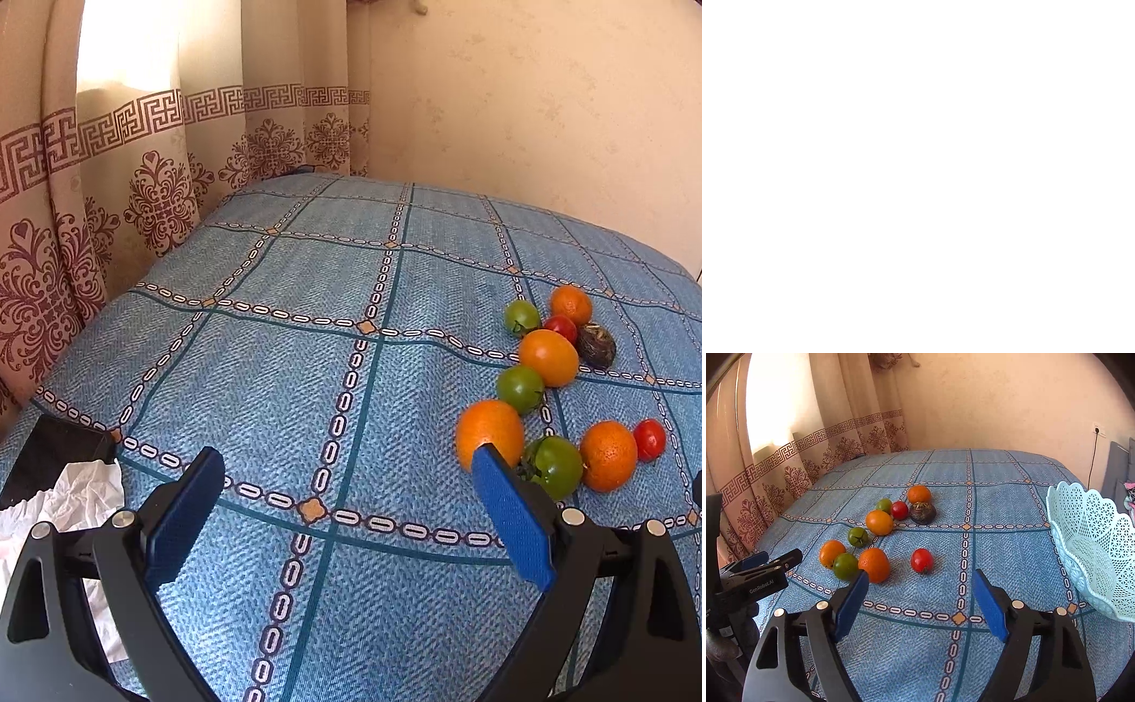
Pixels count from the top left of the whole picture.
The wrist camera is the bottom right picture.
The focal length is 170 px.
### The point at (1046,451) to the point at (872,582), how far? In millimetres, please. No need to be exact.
1300

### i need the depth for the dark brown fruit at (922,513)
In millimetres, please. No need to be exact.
236

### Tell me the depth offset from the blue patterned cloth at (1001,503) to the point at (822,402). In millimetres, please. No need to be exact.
186

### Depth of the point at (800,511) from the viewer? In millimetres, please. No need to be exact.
352

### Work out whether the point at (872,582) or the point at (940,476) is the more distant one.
point at (940,476)

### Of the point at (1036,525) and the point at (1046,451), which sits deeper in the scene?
point at (1046,451)

